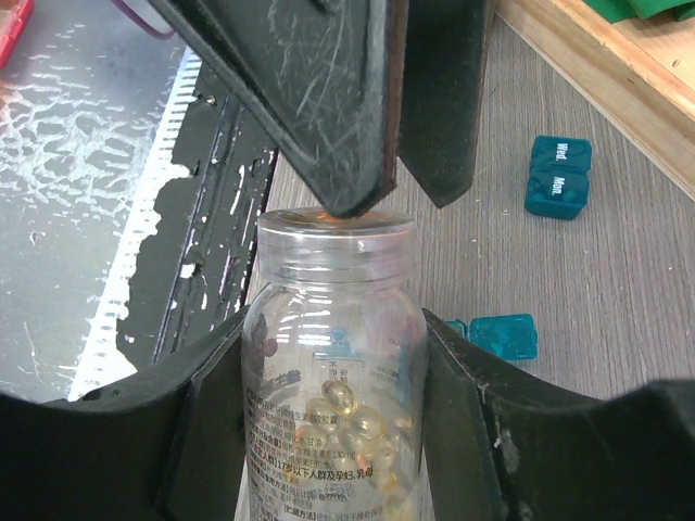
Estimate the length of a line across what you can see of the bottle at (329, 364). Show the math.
Actual span ≈ 4.6 cm
Edges: (242, 364), (426, 364)
Span in the image = 426 - 242 = 184 px
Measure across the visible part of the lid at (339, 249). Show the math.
Actual span ≈ 3.6 cm
Edges: (258, 249), (412, 249)
Span in the image = 412 - 258 = 154 px
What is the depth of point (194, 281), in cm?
35.2
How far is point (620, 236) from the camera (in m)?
0.303
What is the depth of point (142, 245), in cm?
37.2
